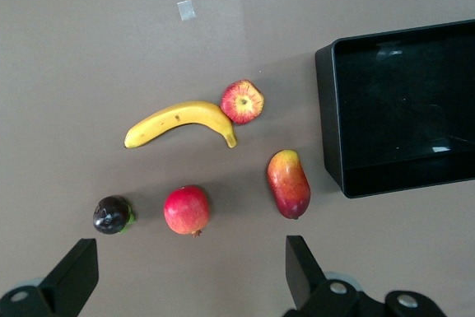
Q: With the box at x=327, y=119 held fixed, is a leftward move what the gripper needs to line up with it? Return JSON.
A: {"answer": false}
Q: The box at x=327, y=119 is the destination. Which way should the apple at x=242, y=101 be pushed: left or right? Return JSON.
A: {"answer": "right"}
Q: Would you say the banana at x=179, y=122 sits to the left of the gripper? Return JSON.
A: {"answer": true}
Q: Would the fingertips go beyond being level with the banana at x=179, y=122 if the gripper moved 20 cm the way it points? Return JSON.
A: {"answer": false}
